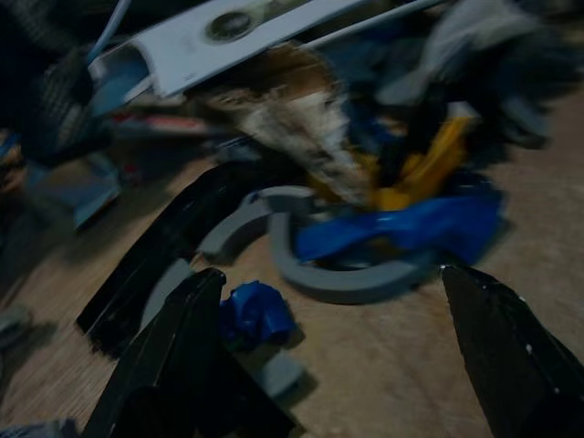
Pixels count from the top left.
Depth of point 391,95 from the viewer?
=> 7.3 inches.
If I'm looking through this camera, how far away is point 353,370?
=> 4.5 inches.
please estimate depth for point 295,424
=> 4.3 inches.
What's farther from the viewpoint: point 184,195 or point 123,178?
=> Point 123,178.
